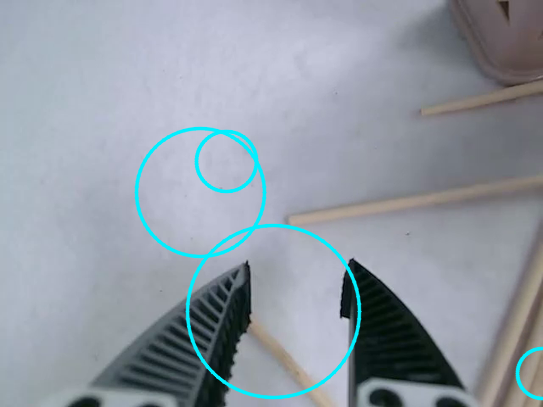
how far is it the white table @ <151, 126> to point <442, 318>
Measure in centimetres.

15.9 centimeters

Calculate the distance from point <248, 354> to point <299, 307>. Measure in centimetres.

2.9 centimeters

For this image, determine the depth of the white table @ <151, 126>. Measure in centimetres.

19.7 centimeters

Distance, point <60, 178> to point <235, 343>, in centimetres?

14.5 centimeters

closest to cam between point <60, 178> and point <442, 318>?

point <442, 318>

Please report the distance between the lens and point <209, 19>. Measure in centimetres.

20.8 centimeters

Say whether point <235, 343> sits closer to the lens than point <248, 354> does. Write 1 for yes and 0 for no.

1

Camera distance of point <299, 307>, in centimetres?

16.3 centimeters

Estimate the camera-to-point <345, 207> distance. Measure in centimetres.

16.8 centimeters

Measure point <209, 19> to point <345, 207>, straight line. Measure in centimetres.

12.6 centimeters

